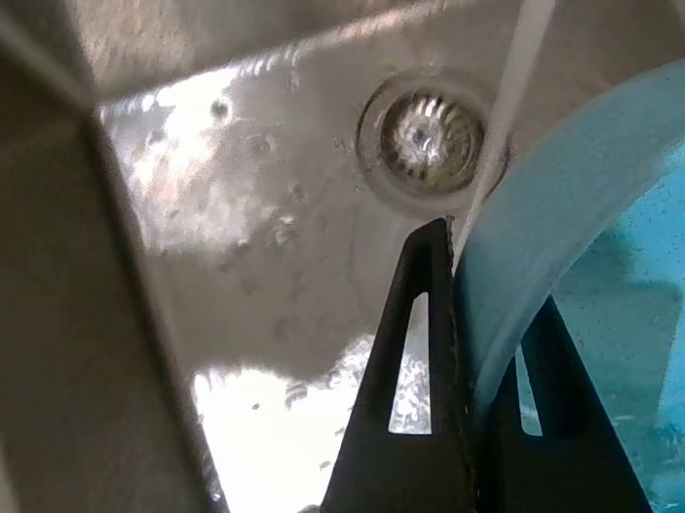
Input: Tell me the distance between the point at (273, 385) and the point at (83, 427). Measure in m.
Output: 0.163 m.
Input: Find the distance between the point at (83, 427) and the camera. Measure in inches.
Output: 12.5 in.
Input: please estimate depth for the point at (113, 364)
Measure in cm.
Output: 37.6 cm.
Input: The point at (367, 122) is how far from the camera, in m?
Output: 0.492 m.
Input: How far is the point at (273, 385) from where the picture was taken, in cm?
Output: 46.0 cm.
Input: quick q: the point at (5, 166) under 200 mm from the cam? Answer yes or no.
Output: No.
